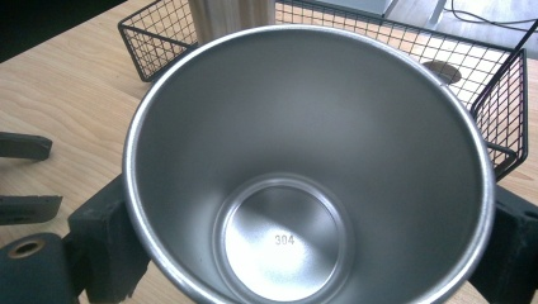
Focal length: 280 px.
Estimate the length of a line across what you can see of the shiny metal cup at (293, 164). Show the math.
True size ≈ 8.5 cm
Edges: (124, 164), (490, 164)
Size in the image = 490 - 124 = 366 px
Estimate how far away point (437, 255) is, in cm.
6.8
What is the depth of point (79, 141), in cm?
29.8
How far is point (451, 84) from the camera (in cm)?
34.1
